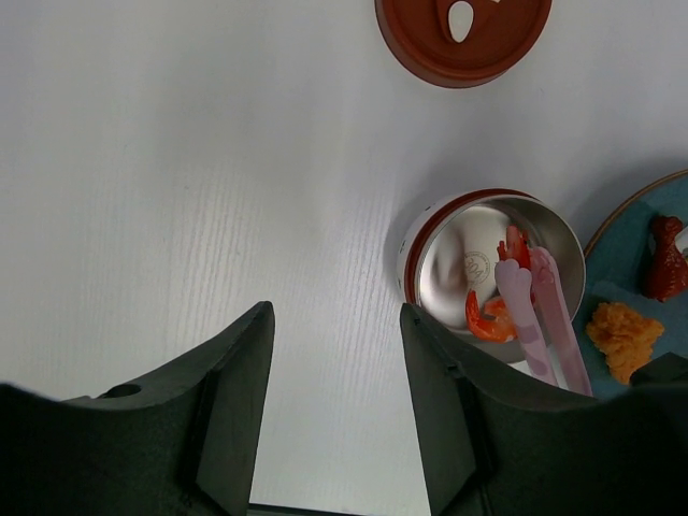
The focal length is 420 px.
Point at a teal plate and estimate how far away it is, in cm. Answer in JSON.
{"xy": [617, 253], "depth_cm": 30.4}
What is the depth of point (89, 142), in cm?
27.5
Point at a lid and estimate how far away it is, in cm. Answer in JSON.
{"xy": [498, 31], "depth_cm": 27.2}
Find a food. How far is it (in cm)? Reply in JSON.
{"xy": [621, 333], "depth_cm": 28.5}
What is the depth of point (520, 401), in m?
0.07
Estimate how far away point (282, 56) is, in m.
0.28
